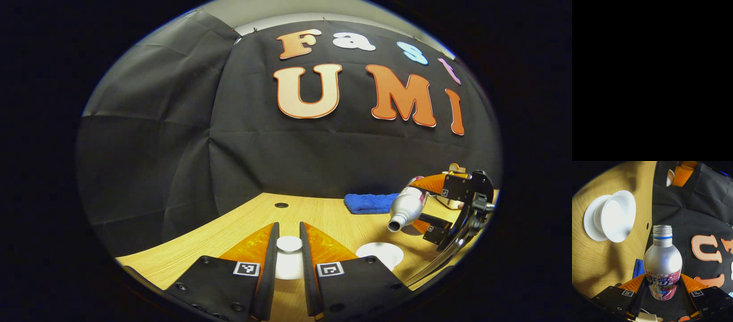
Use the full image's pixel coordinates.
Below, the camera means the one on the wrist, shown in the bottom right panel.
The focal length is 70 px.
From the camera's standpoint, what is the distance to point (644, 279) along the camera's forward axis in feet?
0.372

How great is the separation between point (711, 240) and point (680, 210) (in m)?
0.501

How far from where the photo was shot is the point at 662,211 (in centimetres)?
71.6

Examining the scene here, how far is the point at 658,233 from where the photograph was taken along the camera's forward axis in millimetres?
92

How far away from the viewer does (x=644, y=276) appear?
12.7cm

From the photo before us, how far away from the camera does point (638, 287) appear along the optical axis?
0.279 feet

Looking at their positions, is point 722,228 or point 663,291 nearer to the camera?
point 663,291

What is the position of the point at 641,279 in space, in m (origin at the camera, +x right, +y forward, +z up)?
(-0.022, 0.113, -0.077)

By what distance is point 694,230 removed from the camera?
0.596 metres

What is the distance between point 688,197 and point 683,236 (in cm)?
48.4

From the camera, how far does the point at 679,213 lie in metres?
0.691

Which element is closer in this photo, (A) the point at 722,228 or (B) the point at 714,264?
(B) the point at 714,264

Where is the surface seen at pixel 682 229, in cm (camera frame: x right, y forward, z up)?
(27.3, 61.8, 12.7)

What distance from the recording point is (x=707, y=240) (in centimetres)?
51.7

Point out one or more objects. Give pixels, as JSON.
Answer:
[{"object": "white saucer", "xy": [588, 222]}, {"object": "silver water bottle", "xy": [663, 261]}, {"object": "teacup", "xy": [618, 217]}]

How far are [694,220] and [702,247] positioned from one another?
1.194ft

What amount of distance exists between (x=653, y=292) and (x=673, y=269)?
0.083 metres
